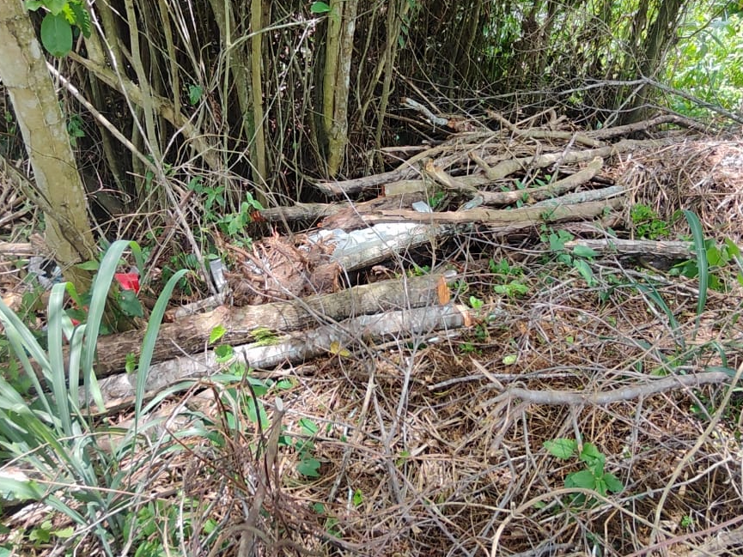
Question: Can you tell how far the debarked log at (x=291, y=348) is from the camera? Answer in a sentence.
Answer: In this image, the depth of the debarked log at (x=291, y=348) is roughly 2.25 m.

Question: Distance of the small seedling plant at (x=588, y=469) from camera < 1 m? (yes/no)
Answer: no

Question: How far into the scene is point (x=104, y=187), counting from the camera? Answer in a sentence.
Answer: In this image, the depth of point (x=104, y=187) is roughly 3.01 m.

Question: Range to point (x=223, y=335)? Answer in a sentence.
Answer: From the look of it, point (x=223, y=335) is 2.24 m from the camera.

Question: Which is at less depth: point (x=394, y=247) or point (x=224, y=344)? Answer in a sentence.
Answer: In the comparison between point (x=394, y=247) and point (x=224, y=344), the closer to the camera is point (x=224, y=344).

